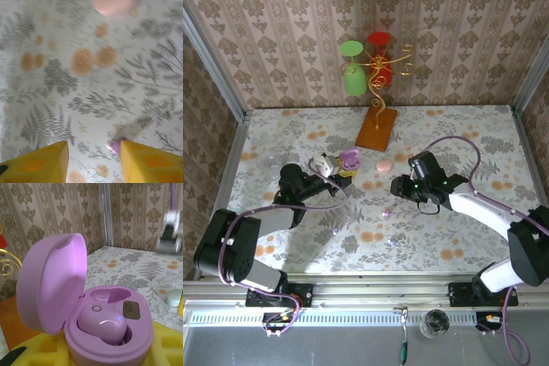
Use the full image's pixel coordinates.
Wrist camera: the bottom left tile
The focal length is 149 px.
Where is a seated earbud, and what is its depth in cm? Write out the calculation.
Location: (101, 326)
Edges: (81, 312), (124, 333)
Apparent size = √((124 − 81)² + (333 − 312)²) = 48 px
Real size ≈ 2.0 cm
Distance from the camera = focal length × real size ÷ apparent size = 149 × 2.0 ÷ 48 = 6.2 cm
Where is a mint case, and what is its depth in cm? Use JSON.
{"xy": [173, 297], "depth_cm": 37.1}
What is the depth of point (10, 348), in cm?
28.5
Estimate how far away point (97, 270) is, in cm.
59.5
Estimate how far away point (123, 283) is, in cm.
49.1
